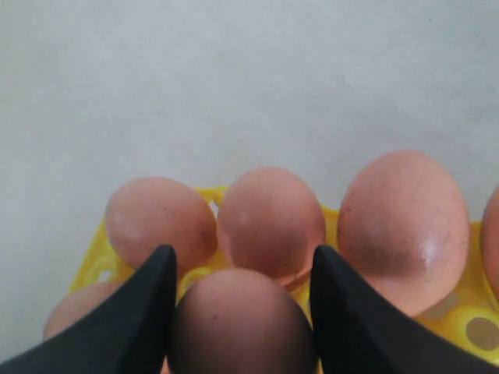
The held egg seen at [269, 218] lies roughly 1 inch from the fingertips.
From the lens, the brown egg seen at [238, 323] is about 4 inches away.
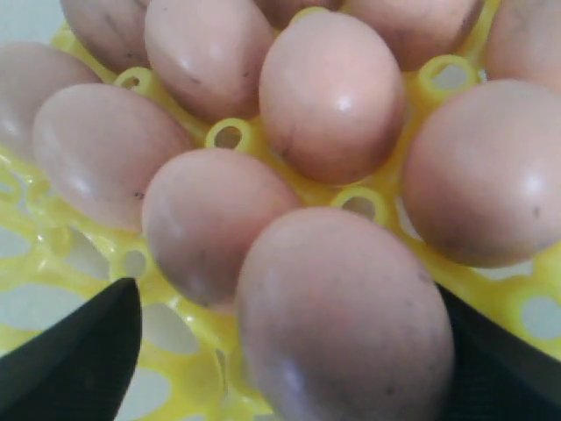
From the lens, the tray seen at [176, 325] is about 5 inches away.
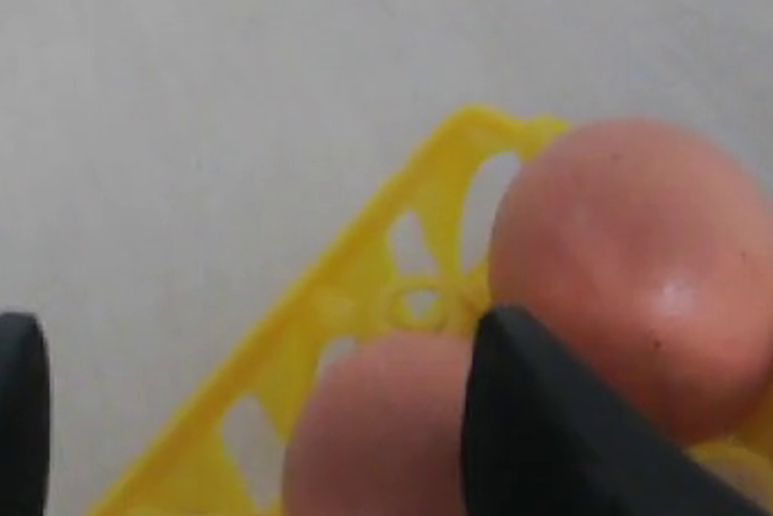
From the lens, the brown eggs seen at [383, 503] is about 5 inches away.
